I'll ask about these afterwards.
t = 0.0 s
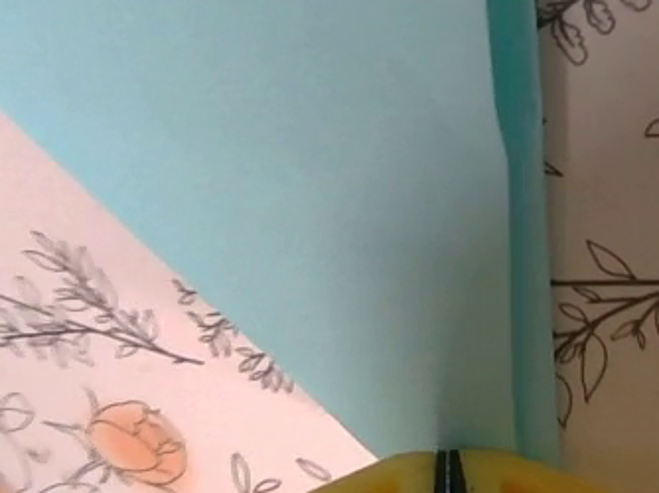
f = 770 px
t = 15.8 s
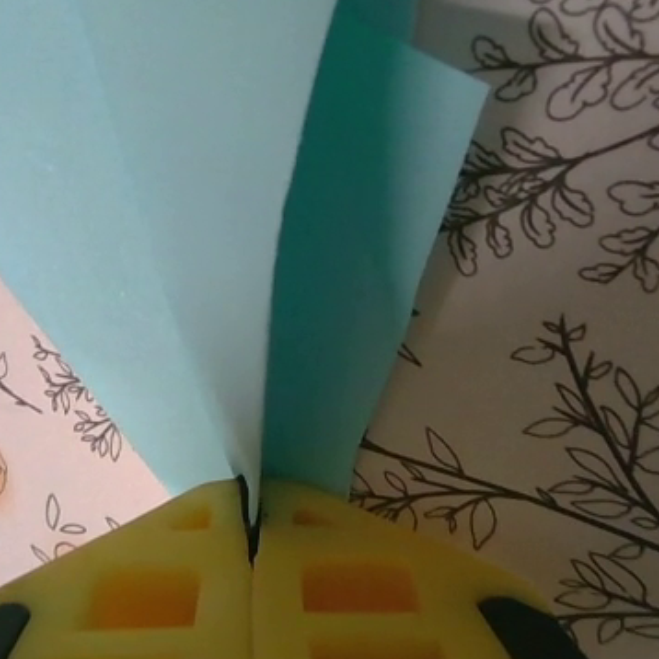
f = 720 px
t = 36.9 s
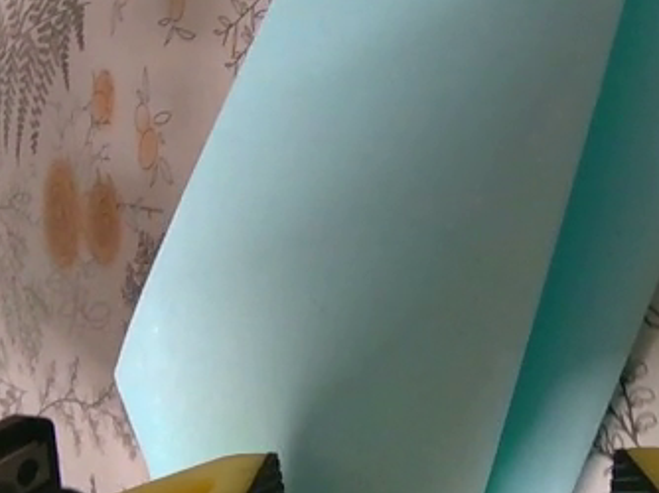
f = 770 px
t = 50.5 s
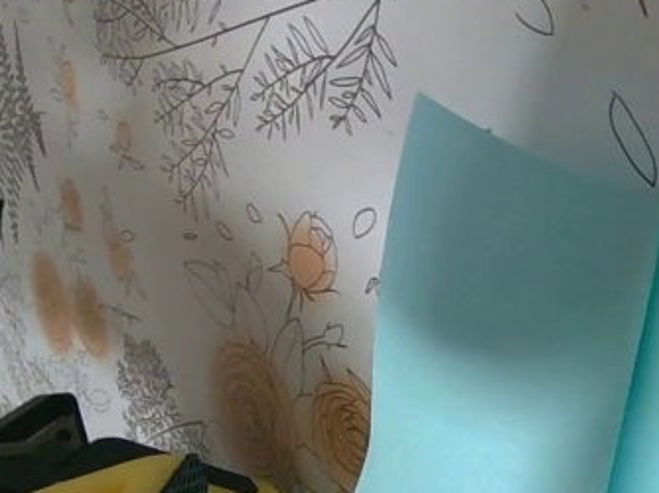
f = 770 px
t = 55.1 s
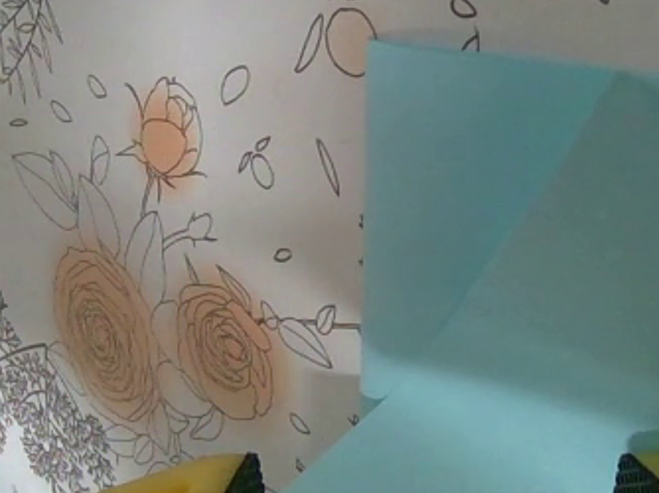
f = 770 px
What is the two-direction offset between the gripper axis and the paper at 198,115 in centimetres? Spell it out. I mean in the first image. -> three centimetres to the left, then four centimetres up
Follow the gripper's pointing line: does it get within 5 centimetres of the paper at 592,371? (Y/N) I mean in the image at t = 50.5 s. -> Y
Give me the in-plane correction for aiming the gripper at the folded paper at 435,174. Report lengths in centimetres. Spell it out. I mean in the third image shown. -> zero centimetres to the left, then three centimetres up
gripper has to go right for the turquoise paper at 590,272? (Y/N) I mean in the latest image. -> Y
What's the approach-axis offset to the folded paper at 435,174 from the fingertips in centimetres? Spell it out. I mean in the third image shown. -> two centimetres
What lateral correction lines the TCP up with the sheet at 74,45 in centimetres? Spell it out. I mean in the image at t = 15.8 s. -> two centimetres to the left
